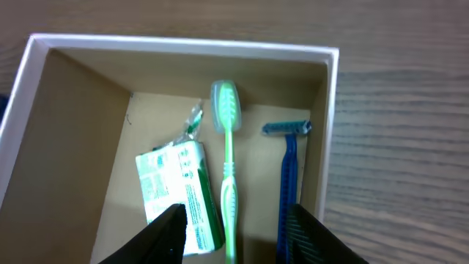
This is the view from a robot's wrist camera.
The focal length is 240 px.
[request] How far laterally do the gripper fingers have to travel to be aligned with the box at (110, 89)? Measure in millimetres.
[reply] Looks like 112 millimetres to the left.
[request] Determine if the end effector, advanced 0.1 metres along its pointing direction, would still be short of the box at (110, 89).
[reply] yes
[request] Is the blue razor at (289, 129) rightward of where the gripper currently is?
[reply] yes
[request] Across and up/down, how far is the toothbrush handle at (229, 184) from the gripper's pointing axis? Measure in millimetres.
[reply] Go 3 millimetres to the left and 36 millimetres down.
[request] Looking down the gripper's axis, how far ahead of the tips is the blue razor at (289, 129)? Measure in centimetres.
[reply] 10.5 centimetres forward.
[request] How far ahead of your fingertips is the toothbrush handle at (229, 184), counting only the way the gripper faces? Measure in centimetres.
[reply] I'd say 7.0 centimetres.
